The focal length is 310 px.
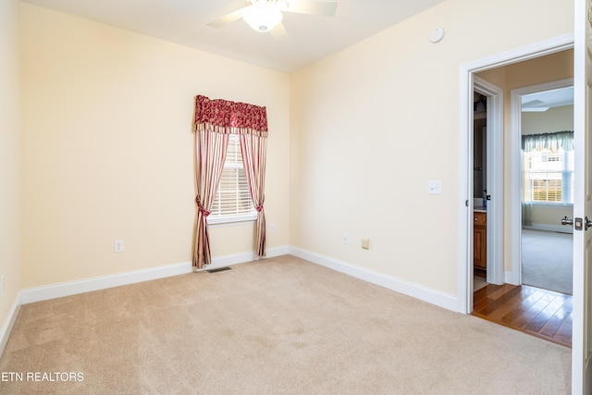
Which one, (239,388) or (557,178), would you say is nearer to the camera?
(239,388)

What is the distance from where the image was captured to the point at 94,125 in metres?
3.17

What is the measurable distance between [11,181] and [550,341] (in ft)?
13.7

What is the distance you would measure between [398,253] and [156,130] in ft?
9.79

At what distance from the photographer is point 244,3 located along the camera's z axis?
2736 mm

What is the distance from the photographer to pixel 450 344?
2.15 meters

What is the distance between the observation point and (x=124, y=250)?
3.38 m

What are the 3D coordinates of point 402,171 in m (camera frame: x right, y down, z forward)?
(1.08, -0.26, 3.14)

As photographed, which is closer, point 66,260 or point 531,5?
point 531,5

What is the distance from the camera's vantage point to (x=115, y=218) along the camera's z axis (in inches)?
130

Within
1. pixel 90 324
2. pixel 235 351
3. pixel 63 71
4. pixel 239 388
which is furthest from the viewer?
pixel 63 71

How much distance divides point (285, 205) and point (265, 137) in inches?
42.0

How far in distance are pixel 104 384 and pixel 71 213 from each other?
1.99 m

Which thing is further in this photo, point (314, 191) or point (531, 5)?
point (314, 191)

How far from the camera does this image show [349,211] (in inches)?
149

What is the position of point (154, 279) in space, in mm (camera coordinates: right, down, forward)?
(-1603, 935, 3527)

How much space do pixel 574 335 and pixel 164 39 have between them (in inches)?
167

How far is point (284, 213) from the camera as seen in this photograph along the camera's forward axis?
15.4 ft

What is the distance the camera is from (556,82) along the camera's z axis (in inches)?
123

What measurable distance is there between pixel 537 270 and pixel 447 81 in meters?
2.87

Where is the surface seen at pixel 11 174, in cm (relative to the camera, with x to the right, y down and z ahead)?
(-222, -18, 242)

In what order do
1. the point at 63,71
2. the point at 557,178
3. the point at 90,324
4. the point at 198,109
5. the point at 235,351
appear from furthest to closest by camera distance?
the point at 557,178 > the point at 198,109 > the point at 63,71 > the point at 90,324 > the point at 235,351

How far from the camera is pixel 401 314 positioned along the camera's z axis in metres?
2.62
